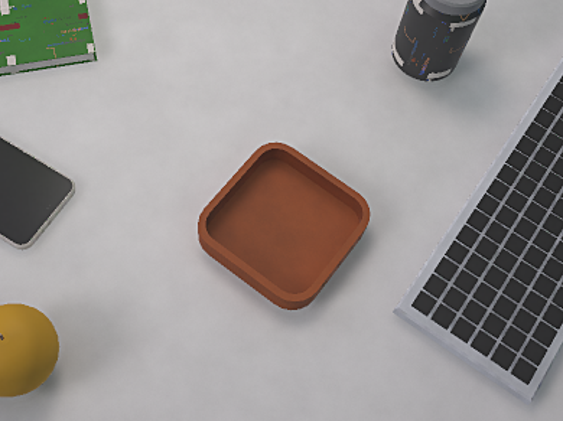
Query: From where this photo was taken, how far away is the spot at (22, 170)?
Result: 70.8 cm
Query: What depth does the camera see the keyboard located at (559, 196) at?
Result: 73.6 cm
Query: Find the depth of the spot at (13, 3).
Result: 77.3 cm
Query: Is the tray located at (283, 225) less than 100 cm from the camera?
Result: Yes
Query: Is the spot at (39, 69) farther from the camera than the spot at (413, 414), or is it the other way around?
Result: The spot at (39, 69)
